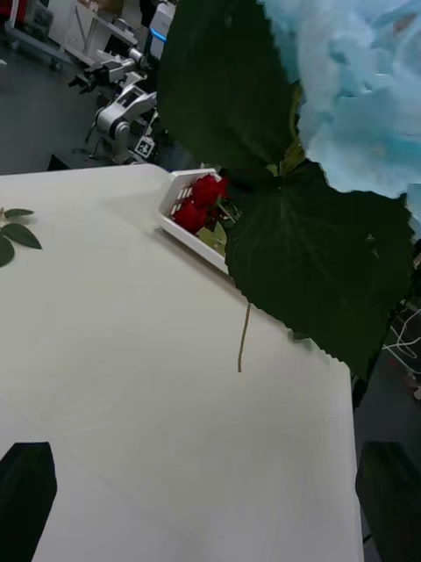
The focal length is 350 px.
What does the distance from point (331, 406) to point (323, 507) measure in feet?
0.617

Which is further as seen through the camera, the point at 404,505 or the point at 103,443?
the point at 103,443

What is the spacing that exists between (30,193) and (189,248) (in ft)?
1.050

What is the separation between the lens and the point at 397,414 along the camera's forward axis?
213.8cm

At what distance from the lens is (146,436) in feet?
1.145

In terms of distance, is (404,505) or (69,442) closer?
(404,505)

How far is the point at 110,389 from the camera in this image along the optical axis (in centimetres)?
37.2

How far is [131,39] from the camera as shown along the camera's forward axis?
540.8cm

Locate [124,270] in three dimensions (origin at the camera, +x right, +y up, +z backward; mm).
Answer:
(-137, 18, -561)

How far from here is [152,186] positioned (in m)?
0.930

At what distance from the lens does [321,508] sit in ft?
1.273

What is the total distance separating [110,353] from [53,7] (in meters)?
7.135

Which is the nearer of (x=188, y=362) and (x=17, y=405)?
(x=17, y=405)

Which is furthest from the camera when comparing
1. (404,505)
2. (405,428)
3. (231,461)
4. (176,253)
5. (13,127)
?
(13,127)

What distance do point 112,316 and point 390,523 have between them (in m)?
0.416

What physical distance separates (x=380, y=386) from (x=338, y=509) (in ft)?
7.278

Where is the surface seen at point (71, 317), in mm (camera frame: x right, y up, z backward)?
(-170, -45, -425)

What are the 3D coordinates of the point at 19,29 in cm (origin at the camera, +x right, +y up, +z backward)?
(-289.9, 387.0, -522.7)

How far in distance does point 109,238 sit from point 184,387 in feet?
1.040

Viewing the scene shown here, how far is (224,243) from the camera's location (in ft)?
2.532

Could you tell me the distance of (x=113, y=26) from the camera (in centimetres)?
541.2

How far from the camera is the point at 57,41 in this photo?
566.4 cm

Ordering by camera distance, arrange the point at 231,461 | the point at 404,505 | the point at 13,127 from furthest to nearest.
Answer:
the point at 13,127 → the point at 231,461 → the point at 404,505
